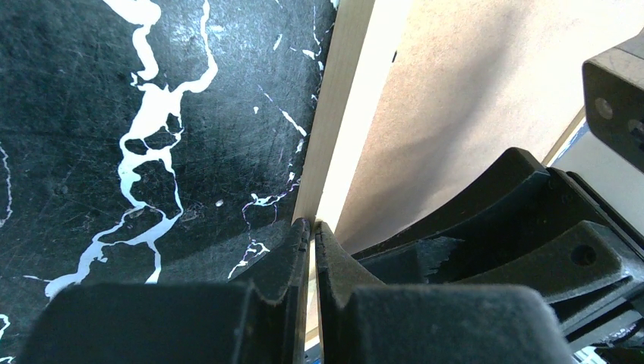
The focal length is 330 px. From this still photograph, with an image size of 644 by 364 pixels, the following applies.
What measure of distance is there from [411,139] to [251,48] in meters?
0.10

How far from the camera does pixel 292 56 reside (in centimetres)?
10.3

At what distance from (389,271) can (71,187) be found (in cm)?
14.8

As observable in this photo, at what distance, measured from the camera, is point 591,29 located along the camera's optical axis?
205mm

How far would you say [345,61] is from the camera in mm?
107

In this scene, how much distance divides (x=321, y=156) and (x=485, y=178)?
0.301 feet

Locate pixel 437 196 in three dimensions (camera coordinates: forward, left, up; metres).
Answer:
(0.231, -0.086, -0.007)

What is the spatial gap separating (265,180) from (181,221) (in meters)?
0.03

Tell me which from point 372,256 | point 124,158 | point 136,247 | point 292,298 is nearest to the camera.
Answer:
point 292,298

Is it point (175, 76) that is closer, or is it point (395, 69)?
point (175, 76)

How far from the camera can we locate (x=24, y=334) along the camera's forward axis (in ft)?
0.36

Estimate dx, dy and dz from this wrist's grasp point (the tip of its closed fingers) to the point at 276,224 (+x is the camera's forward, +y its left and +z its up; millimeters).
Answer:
(5, 16, -1)

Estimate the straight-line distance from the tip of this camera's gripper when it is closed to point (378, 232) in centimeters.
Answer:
7.8

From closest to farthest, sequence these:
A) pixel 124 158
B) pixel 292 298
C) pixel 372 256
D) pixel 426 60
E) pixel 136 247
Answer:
pixel 292 298 → pixel 124 158 → pixel 136 247 → pixel 426 60 → pixel 372 256

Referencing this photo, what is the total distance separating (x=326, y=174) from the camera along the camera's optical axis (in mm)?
130

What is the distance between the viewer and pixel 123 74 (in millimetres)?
79

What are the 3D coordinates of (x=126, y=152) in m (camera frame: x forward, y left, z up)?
(0.091, 0.053, 0.009)

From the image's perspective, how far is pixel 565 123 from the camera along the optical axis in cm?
28.6

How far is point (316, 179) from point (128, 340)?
108 mm

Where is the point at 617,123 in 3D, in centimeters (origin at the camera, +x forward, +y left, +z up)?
(13.6, -12.6, 2.6)

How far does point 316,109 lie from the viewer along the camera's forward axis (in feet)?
0.40

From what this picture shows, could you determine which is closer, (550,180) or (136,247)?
(136,247)

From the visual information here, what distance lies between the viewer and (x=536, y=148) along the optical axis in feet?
0.94

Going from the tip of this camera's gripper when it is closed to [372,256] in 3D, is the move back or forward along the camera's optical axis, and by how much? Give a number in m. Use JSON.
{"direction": "forward", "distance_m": 0.026}

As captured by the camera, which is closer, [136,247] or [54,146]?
[54,146]

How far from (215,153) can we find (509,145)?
0.23m

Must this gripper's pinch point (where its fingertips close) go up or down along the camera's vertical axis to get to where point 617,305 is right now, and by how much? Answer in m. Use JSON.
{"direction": "down", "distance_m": 0.026}
